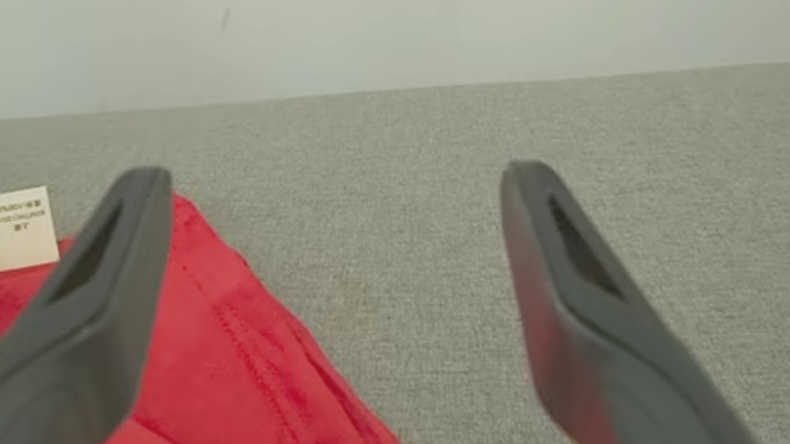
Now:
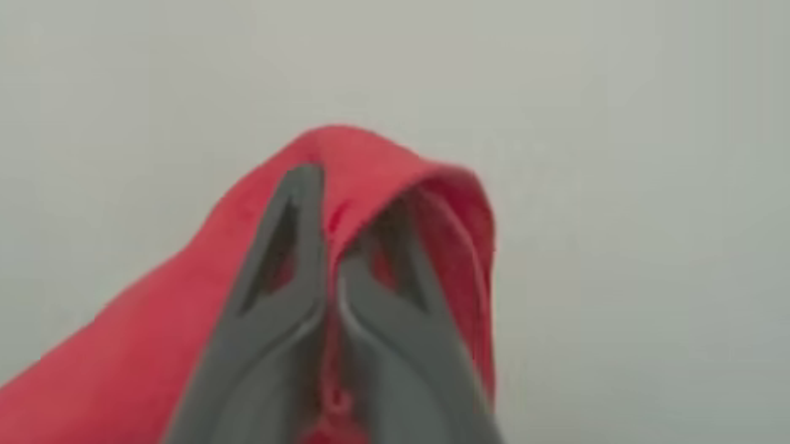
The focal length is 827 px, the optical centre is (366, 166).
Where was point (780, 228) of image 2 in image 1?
out of view
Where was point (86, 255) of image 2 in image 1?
out of view
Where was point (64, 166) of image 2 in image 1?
out of view
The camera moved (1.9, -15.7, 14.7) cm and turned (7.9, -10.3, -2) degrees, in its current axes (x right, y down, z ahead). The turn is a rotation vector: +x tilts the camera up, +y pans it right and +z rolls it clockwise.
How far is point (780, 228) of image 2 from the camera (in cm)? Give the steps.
In image 1: out of view, so can't triangulate
Depth ≈ 43.4 cm
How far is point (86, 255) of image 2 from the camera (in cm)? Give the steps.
In image 1: out of view, so can't triangulate
Depth ≈ 54.9 cm
